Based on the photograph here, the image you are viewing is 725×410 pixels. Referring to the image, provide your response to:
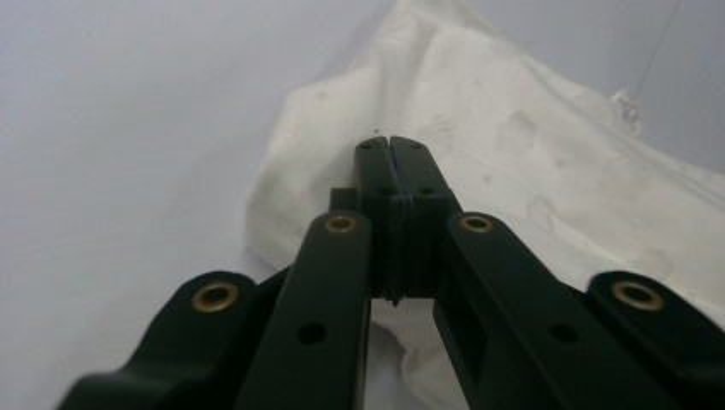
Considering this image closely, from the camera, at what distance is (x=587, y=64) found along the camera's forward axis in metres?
0.185

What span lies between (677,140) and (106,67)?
0.821 feet

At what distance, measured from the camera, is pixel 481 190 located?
138 millimetres

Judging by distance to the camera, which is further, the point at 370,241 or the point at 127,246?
the point at 127,246

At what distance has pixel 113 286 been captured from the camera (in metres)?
0.111

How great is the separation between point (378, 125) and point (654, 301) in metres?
0.097

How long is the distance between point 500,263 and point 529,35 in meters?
0.163

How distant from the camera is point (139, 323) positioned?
0.108 metres

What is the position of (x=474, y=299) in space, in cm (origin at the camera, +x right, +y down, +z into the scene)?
(2.1, 1.7, 6.8)

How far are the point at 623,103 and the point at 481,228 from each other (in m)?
0.148

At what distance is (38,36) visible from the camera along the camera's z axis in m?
0.141

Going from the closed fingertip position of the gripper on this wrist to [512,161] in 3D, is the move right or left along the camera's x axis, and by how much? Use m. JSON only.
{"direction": "right", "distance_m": 0.055}

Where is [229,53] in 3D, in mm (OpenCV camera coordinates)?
(-55, -63, 153)

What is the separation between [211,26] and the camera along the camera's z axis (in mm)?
157

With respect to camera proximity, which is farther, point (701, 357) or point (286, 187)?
point (286, 187)

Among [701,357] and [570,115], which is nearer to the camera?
[701,357]

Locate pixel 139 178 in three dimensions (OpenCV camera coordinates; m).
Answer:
(-0.076, -0.009, 0.125)

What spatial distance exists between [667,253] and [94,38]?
23.4cm

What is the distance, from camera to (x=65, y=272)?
0.110m

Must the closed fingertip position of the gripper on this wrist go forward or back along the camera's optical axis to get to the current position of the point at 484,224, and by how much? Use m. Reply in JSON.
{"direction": "back", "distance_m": 0.025}

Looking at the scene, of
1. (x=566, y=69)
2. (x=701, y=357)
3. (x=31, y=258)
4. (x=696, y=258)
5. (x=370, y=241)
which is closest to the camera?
(x=701, y=357)

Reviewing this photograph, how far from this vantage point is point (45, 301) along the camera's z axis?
0.349 feet

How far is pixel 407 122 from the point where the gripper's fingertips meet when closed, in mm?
49

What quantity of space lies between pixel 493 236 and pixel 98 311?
4.39 inches

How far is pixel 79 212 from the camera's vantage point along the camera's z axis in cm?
11.8

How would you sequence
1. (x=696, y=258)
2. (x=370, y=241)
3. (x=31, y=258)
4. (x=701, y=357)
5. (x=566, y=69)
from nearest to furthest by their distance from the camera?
1. (x=701, y=357)
2. (x=370, y=241)
3. (x=31, y=258)
4. (x=696, y=258)
5. (x=566, y=69)

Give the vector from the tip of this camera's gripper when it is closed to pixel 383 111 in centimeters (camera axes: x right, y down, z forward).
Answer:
(0.3, -3.0, 3.2)
